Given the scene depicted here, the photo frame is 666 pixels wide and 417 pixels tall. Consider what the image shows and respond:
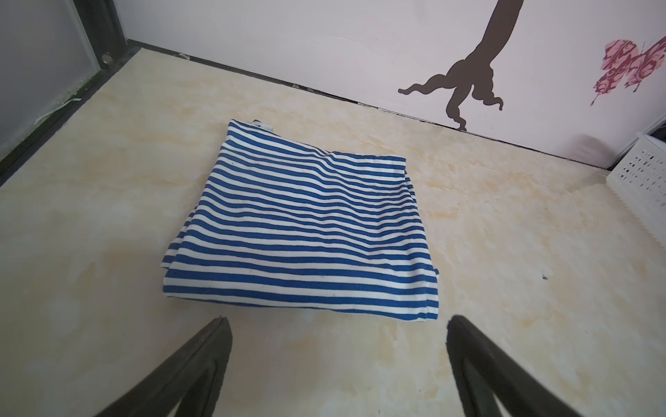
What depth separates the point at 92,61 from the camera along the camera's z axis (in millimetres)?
291

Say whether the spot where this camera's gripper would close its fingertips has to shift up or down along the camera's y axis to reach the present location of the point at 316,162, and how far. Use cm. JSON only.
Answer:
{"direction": "up", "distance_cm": 9.4}

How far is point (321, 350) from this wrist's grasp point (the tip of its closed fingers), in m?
0.097

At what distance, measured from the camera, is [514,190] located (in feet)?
1.379

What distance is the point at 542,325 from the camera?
254 millimetres

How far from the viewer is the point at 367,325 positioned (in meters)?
0.196

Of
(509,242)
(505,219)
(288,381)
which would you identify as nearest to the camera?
(288,381)

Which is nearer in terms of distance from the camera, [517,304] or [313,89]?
[517,304]

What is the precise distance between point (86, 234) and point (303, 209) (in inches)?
6.50

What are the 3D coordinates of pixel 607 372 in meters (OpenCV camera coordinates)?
(0.283, 0.167, 0.243)

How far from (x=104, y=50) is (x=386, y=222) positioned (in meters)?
0.420

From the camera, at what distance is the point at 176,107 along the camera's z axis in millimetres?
282

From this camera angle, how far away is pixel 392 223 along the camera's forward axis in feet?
0.814

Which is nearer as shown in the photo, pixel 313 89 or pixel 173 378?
pixel 173 378

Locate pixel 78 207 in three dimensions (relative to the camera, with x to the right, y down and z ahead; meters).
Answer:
(-0.202, 0.004, 0.181)

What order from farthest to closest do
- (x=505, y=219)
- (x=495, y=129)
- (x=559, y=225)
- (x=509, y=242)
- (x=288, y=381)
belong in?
(x=495, y=129) → (x=559, y=225) → (x=505, y=219) → (x=509, y=242) → (x=288, y=381)

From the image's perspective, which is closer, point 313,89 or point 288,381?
point 288,381

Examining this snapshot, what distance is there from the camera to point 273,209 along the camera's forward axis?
0.735 ft

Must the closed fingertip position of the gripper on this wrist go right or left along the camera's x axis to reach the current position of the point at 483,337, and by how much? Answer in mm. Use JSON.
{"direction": "right", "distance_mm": 51}

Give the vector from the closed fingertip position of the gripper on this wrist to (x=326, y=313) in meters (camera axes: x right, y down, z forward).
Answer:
(-0.008, 0.035, 0.098)

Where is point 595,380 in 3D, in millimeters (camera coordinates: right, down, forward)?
(259, 167, 233)

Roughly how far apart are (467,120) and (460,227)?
0.316 metres

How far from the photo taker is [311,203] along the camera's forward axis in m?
0.243

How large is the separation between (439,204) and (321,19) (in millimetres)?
319

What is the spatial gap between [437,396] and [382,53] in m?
0.446

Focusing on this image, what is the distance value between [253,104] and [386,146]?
8.21 inches

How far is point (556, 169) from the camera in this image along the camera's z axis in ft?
1.802
